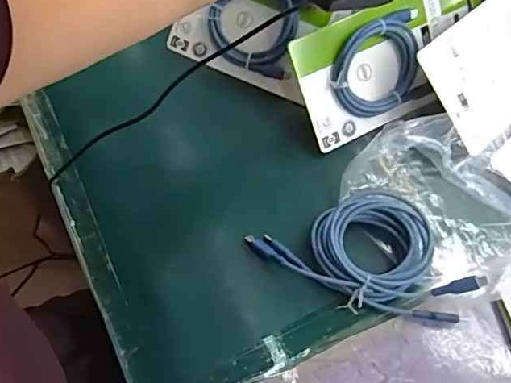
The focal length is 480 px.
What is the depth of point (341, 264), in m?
0.377
